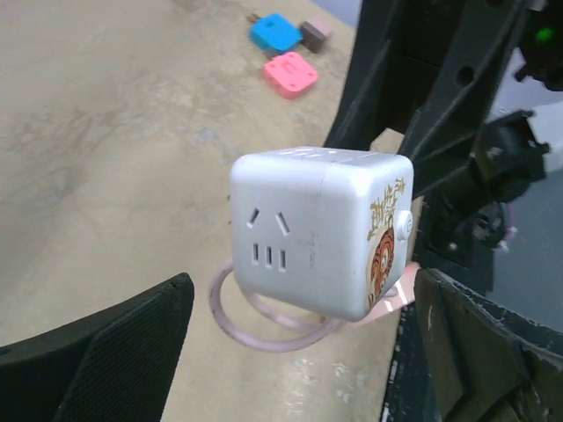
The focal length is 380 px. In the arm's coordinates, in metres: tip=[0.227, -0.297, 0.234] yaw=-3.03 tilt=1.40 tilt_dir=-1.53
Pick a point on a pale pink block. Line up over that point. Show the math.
Pale pink block: pixel (291, 76)
Going straight down, the gripper lands at: (309, 276)
Error right in the image ≈ 0.038 m (measured parallel to the ground, though from here the point appears left of the landing spot)
Error up in the image ≈ 0.352 m
Image right, in the arm's axes = (cos(yaw), sin(yaw)) = (cos(-3.03), sin(-3.03)) = (-0.994, -0.111)
Image up, in the arm's axes = (-sin(yaw), cos(yaw)) = (0.111, -0.994)
Move = error right * image right + error up * image up = 0.038 * (-0.994, -0.111) + 0.352 * (0.111, -0.994) = (0.001, -0.354) m
Goal = tip + move = (0.227, -0.297) + (0.001, -0.354) = (0.228, -0.651) m
Length of the move = sqrt(0.001^2 + (-0.354)^2) = 0.354 m
Already lined up (within 0.02 m)? 0.354 >= 0.02, so no
